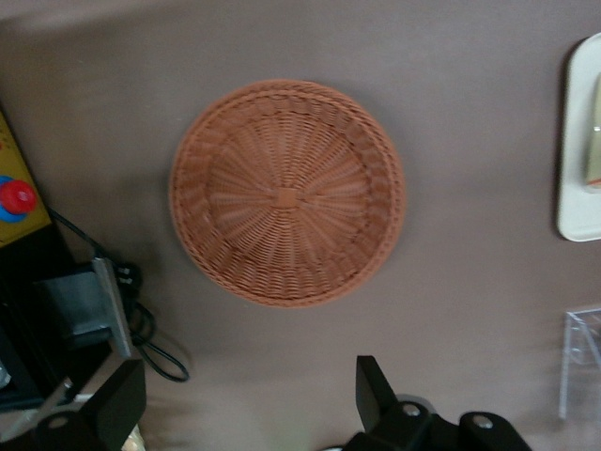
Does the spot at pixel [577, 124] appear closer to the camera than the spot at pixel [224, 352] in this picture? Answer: Yep.
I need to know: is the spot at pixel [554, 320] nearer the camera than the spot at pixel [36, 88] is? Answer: Nope.
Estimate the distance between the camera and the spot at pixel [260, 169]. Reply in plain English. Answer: The picture puts the spot at pixel [260, 169] at a depth of 47.9 cm.
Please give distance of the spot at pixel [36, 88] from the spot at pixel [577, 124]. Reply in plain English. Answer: In the real scene, the spot at pixel [36, 88] and the spot at pixel [577, 124] are separated by 69.4 cm, point to point.
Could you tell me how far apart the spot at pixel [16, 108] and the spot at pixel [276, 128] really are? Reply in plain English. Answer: Taking depth into account, the spot at pixel [16, 108] and the spot at pixel [276, 128] are 34.4 cm apart.
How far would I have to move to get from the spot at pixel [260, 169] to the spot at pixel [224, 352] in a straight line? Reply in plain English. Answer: The spot at pixel [260, 169] and the spot at pixel [224, 352] are 31.8 cm apart.
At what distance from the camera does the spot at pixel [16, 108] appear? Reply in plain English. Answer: From the lens, the spot at pixel [16, 108] is about 47.5 cm away.
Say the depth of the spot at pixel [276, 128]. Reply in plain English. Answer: Relative to the camera, the spot at pixel [276, 128] sits at a depth of 46.1 cm.
